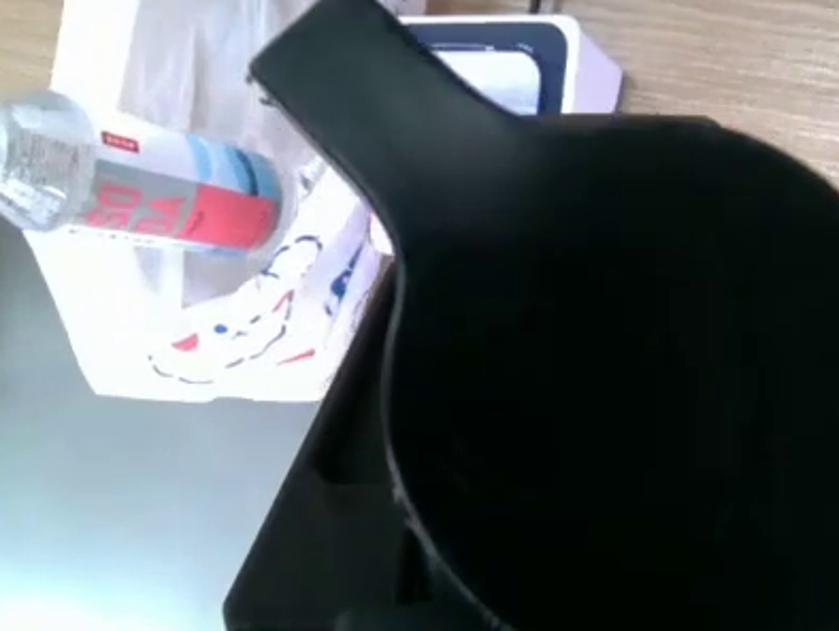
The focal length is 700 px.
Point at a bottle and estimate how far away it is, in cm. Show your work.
Position in the image: (94, 175)
Opposite edges: (82, 233), (98, 116)
Size in pixels = sqrt((98 - 82)^2 + (233 - 116)^2) = 118 px
Real size ≈ 4.7 cm
Depth = focal length * real size / size in pixels = 700 * 4.7 / 118 = 27.9 cm
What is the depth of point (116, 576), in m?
1.439
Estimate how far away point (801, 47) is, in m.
0.303
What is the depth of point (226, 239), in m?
0.345
